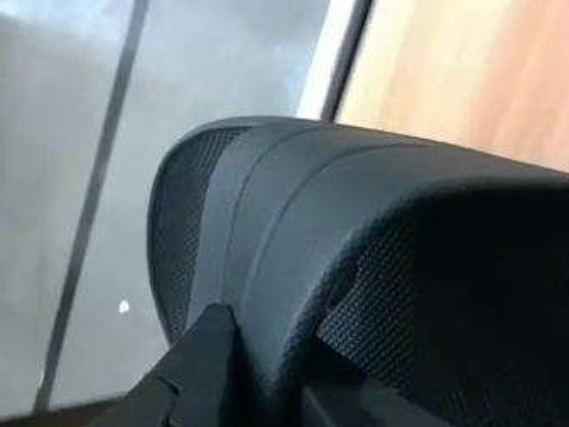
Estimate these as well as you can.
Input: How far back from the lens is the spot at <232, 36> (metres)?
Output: 1.519
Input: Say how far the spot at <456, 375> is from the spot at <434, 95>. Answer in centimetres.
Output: 12.3
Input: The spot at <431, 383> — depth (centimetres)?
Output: 13.6
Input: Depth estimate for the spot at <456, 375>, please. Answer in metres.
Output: 0.137
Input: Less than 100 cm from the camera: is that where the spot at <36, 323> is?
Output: No
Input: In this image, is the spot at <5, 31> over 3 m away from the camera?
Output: No
